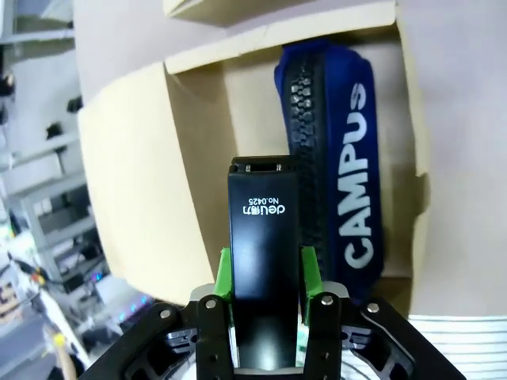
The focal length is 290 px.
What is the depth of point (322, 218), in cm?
18.9
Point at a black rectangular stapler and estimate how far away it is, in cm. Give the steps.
Pixel: (263, 229)
Endpoints: (231, 262), (298, 261)
Size in the image = √((298 − 231)² + (262 − 261)²) = 67 px
True size ≈ 2.7 cm
Depth = focal length × true size / size in the image = 290 × 2.7 / 67 = 11.7 cm
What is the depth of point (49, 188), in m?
1.515
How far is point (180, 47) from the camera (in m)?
0.305
